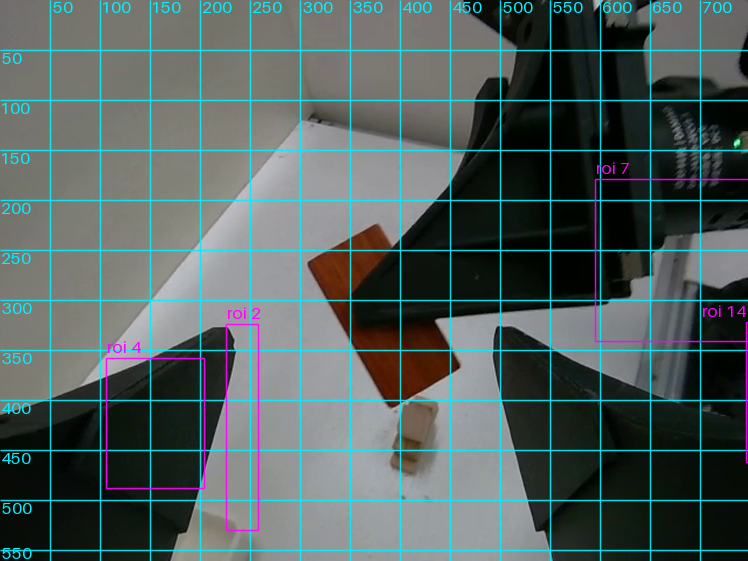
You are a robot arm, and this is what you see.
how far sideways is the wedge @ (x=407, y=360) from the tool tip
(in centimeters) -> right 1.6
